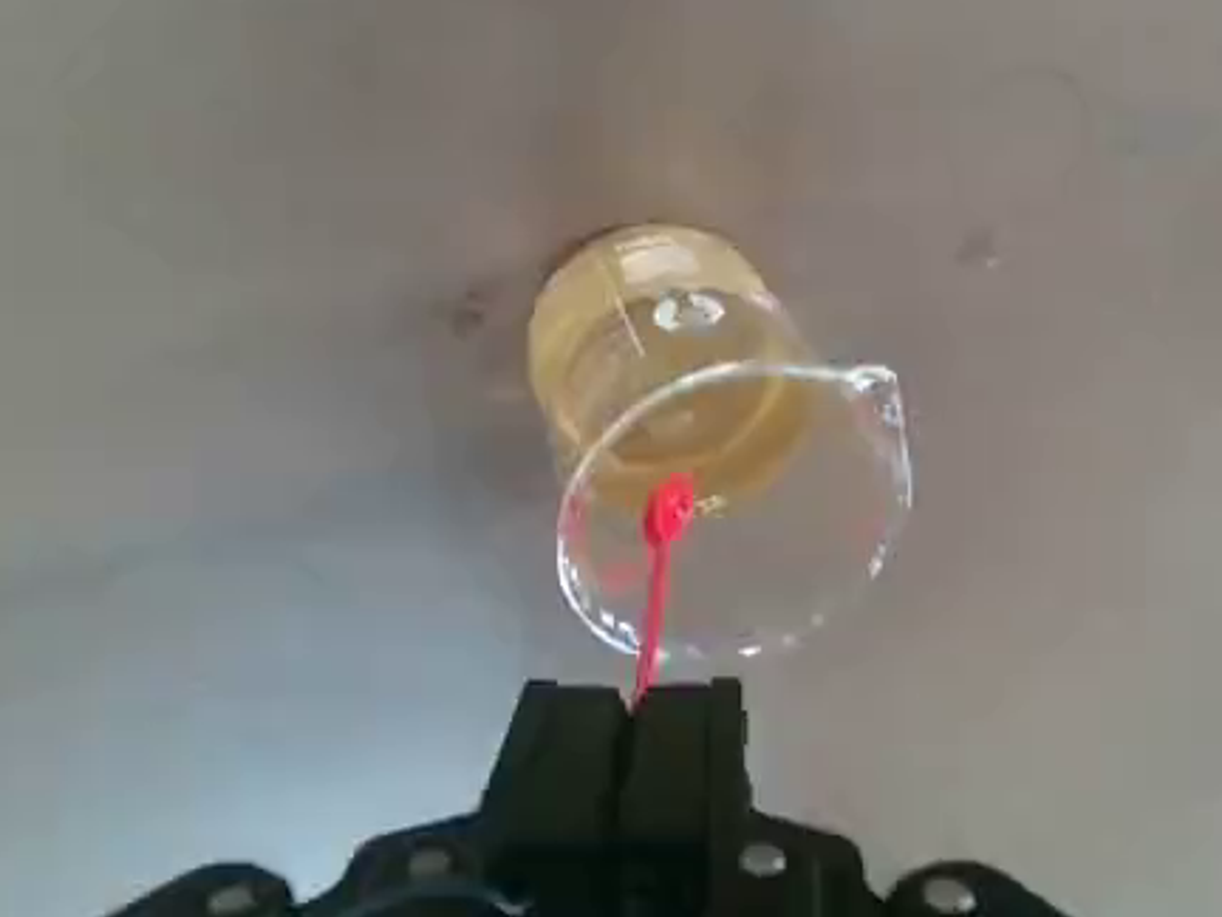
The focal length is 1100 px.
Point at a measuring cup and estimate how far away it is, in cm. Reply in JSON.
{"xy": [671, 369], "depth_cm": 23.1}
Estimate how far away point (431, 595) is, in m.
0.338
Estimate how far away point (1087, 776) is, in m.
0.460
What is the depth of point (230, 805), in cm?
36.0
